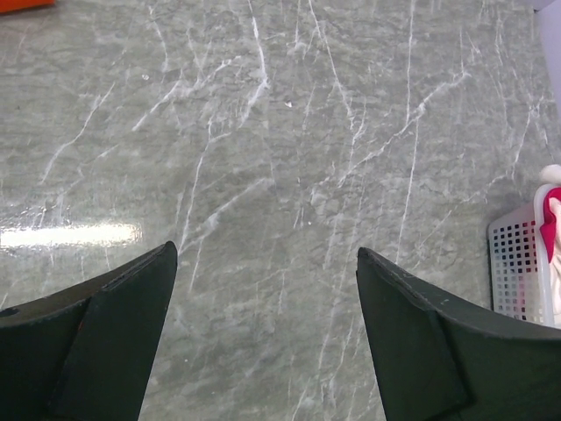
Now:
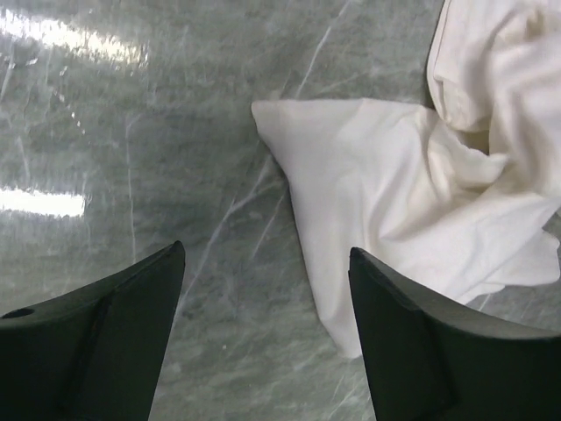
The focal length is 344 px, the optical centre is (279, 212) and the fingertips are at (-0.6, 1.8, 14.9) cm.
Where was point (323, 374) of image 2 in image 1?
[271, 377]
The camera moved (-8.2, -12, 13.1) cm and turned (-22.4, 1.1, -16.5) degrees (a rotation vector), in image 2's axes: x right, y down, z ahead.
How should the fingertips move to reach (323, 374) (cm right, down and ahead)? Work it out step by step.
In image 1: (271, 377)
Lens distortion: small
With the camera's turn undone = (271, 377) rotated by (22.4, -1.1, 16.5) degrees = (242, 224)
Parallax in y = 224 - 374 = -150 px
Pixels from centre = 224 - 212 = 12 px
Depth = (focal length · move down - pixels from centre · move ahead) / parallax = (344 · (-12) - 12 · 13.1) / (-150) = (-4128 - 157.2) / (-150) = -4285.2 / (-150) = 28.6 cm
Right of the camera = (x - centre x) · depth / focal length = (323 - 279) · 28.6 / 344 = 3.7 cm
Down from the camera = (y - centre y) · depth / focal length = (374 - 212) · 28.6 / 344 = 13.5 cm
From the fingertips = (right, down, depth) - fingertips = (3.7, 13.5, 28.6) - (-0.6, 1.8, 14.9) = (4.3, 11.7, 13.7) cm
Would closing now pinch that exact spot? no
